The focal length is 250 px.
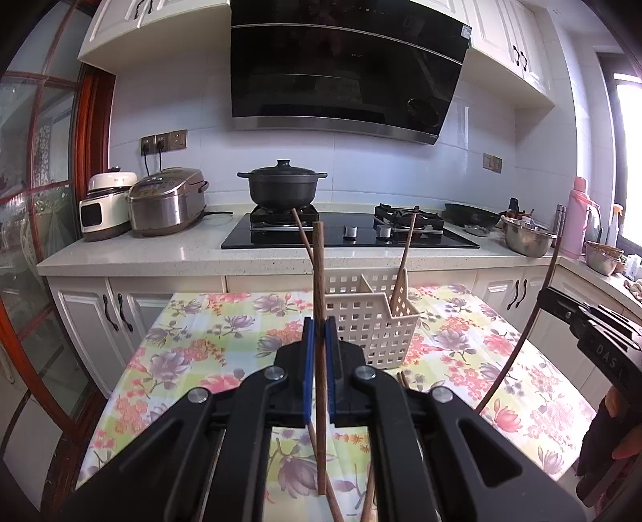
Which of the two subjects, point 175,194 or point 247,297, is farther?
point 175,194

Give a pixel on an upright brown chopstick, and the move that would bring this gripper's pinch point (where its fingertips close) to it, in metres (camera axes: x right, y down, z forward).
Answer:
[318, 273], offset (-0.001, -0.029, 0.017)

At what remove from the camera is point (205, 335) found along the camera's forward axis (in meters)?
0.424

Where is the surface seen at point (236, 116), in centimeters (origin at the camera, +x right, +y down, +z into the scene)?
(-32.7, -58.2, 81.4)

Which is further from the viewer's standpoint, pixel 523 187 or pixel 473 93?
pixel 523 187

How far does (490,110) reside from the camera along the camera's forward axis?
1007 mm

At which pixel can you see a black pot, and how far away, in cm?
[283,189], 71.1 cm

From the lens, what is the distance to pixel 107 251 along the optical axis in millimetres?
571

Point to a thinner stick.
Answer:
(306, 243)

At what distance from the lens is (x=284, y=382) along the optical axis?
76 mm

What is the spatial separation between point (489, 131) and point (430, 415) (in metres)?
1.629

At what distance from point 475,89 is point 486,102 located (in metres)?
0.106

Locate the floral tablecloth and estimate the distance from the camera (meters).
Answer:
(209, 341), 0.408 meters

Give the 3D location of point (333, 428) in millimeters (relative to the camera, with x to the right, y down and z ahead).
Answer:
(17, 208, 265)

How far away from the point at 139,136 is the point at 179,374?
1.151 metres

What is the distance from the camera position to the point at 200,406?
59 mm

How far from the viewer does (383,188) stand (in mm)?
1123

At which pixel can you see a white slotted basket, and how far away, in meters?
(373, 325), 0.321 meters

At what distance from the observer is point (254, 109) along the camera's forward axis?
801 mm

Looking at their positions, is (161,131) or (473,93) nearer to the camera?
(161,131)

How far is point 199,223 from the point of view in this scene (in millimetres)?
861

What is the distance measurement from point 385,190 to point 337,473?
3.726 ft
